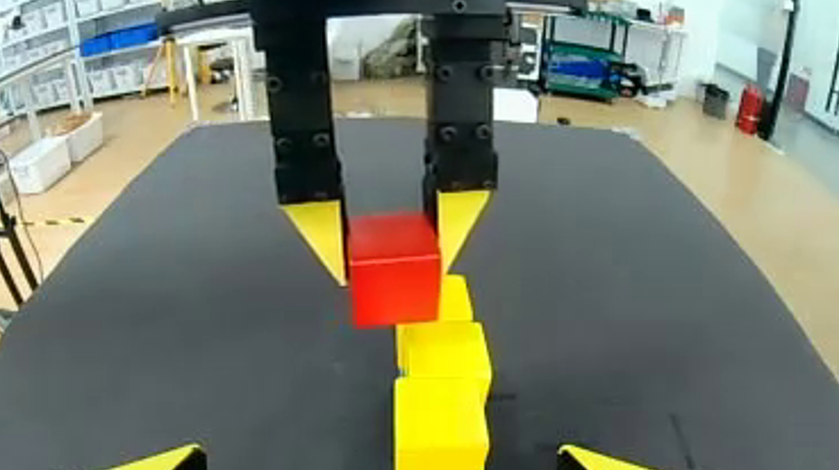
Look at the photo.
Estimate the red cube located at 392,246's real width, not how big it looks in the image. Round it. -> 3cm.
